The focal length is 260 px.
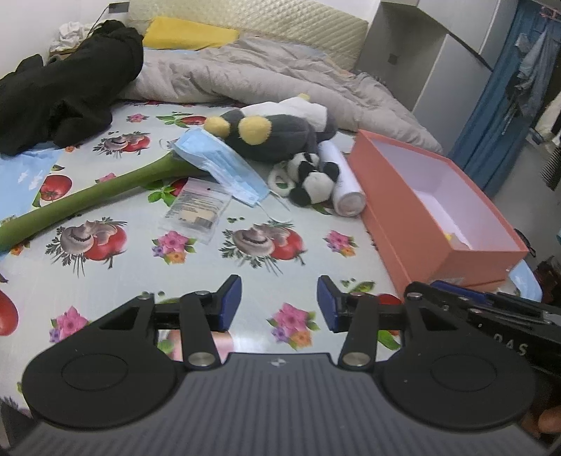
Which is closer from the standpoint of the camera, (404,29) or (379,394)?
(379,394)

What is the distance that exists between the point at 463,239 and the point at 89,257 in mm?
734

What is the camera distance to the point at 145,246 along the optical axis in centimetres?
30.8

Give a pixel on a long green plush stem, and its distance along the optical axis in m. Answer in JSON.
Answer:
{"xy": [87, 200], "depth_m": 0.307}

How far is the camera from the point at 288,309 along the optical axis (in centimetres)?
29.8

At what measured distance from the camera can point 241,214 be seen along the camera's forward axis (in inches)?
15.78

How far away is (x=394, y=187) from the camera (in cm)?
39.5

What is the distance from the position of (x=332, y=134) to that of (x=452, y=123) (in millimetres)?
2095

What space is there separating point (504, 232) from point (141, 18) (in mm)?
2244

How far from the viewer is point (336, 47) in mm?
1702

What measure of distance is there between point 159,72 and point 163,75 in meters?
0.025

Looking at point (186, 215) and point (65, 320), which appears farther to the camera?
point (186, 215)

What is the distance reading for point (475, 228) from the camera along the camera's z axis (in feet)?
1.628

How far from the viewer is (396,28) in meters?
1.619

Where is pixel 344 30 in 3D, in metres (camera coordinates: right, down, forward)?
(0.512, -1.482, 1.616)

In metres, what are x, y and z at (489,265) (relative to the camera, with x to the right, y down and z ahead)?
(0.347, 0.076, 0.324)

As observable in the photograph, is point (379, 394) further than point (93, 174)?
No

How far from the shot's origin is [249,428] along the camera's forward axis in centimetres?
3.8
